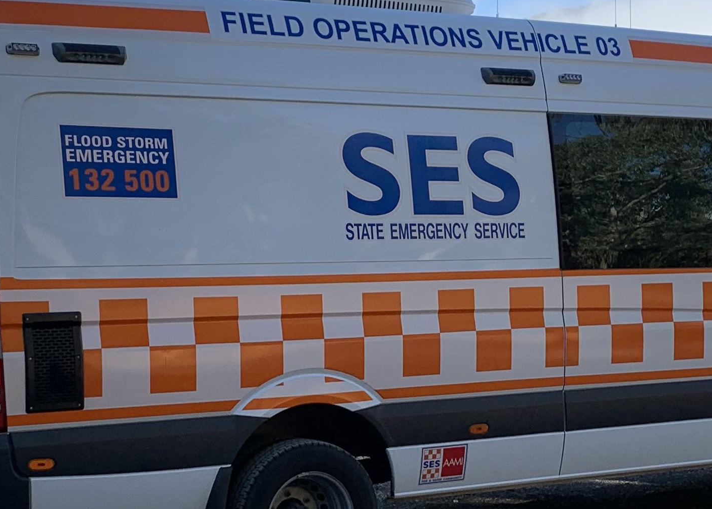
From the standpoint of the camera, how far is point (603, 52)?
22.4ft

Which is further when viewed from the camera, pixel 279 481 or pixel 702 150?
pixel 702 150

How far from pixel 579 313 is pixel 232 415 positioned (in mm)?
1876

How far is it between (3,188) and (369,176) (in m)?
1.64

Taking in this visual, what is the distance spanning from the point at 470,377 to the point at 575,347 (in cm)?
61

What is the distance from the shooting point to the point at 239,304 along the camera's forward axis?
566cm

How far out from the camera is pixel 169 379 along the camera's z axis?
553cm

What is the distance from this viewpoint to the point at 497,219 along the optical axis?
20.8 ft

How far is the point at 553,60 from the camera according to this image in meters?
6.63

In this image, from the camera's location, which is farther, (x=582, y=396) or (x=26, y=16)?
(x=582, y=396)

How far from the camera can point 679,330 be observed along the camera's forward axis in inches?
269

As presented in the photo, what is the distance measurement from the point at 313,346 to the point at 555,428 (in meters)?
1.40

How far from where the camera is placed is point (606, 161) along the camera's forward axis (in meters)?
6.72

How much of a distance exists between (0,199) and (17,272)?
29 cm

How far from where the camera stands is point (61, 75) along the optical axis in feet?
17.8

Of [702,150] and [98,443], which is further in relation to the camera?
[702,150]

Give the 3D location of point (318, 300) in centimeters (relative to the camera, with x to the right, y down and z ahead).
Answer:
(-16, 20, 585)

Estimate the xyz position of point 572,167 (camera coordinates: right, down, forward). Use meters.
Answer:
(1.08, -0.43, 6.61)

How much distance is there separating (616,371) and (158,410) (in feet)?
7.84

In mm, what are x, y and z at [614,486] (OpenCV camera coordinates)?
(1708, 1523, 8889)

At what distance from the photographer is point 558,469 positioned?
657 centimetres
